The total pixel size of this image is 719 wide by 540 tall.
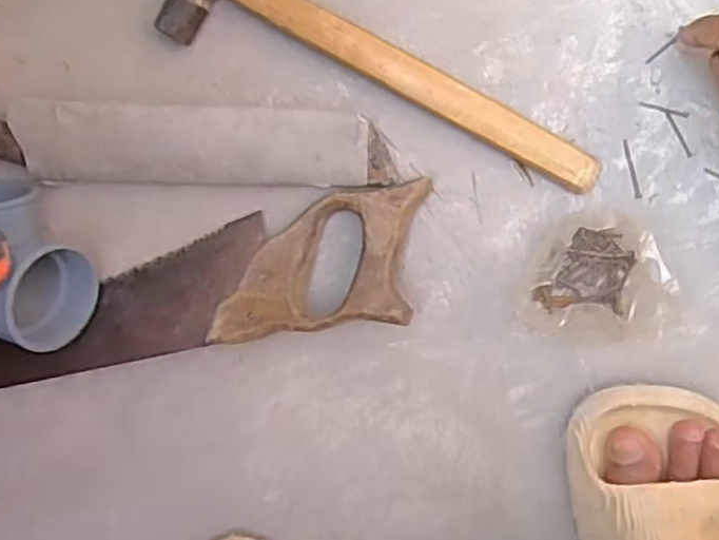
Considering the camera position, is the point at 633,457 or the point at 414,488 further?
the point at 414,488

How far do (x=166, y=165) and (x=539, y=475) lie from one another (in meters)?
0.321

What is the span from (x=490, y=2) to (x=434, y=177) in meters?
0.119

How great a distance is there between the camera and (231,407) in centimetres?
53.1

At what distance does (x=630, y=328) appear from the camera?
458mm

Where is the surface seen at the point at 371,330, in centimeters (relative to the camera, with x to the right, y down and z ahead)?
(0.9, 4.1, 51.5)

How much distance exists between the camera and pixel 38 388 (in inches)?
21.18

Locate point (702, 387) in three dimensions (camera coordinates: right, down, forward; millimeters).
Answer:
(230, 79, 489)

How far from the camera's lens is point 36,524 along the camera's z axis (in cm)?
55.8

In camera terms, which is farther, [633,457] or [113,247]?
[113,247]

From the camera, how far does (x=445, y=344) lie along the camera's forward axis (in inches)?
19.81

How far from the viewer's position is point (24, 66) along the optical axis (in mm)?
510

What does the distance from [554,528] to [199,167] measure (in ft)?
1.117

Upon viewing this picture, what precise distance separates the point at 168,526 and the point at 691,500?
0.349 meters

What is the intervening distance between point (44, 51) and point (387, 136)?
231 millimetres

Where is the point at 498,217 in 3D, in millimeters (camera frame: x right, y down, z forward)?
(92, -35, 493)

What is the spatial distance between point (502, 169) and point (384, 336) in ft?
0.452

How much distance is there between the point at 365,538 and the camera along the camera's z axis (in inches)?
20.86

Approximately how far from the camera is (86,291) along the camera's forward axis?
1.749 ft

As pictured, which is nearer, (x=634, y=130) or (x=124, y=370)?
(x=634, y=130)

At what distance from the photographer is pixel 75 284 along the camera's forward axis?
1.730 ft
